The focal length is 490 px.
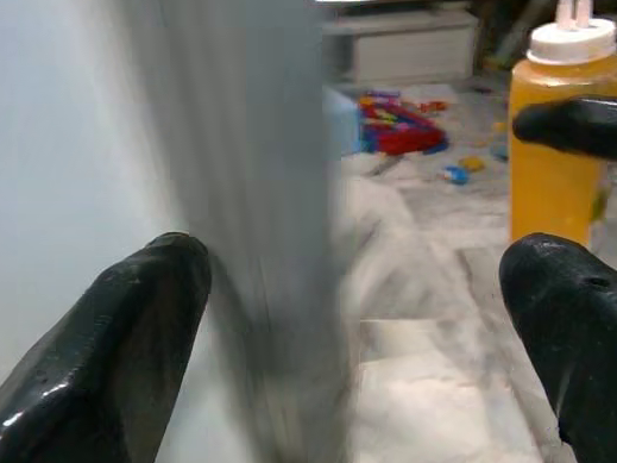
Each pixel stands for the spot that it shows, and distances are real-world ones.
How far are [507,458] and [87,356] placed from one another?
3.188 feet

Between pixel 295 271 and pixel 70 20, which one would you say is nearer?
pixel 70 20

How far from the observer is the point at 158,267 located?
0.265 feet

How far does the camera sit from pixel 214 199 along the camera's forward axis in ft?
0.328

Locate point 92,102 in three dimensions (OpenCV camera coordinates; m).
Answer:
(-0.041, -0.024, 0.093)

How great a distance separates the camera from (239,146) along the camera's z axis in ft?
0.315

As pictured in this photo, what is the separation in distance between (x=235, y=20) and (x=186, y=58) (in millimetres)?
11

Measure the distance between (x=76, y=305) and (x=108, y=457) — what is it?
0.021 metres

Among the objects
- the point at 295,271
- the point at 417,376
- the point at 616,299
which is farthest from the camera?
the point at 417,376

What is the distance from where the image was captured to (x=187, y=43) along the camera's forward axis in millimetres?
84

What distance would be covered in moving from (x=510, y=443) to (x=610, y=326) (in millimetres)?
950

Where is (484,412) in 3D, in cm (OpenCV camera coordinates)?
(33.3, 34.2, 90.8)

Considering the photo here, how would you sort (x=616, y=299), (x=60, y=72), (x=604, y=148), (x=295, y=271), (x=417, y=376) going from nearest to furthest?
(x=616, y=299) → (x=60, y=72) → (x=295, y=271) → (x=604, y=148) → (x=417, y=376)

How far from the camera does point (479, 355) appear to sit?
38.49 inches

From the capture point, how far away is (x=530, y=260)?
0.294 feet

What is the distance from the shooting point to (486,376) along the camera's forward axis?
37.37 inches

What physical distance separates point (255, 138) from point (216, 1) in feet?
0.082

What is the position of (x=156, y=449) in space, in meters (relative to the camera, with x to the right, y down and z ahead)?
(-0.024, 0.034, 0.078)

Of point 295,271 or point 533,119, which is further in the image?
point 533,119

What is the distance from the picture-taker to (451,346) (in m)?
0.994

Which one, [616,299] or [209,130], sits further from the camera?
[209,130]

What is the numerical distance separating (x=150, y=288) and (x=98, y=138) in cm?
3.9

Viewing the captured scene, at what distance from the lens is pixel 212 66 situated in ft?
0.286
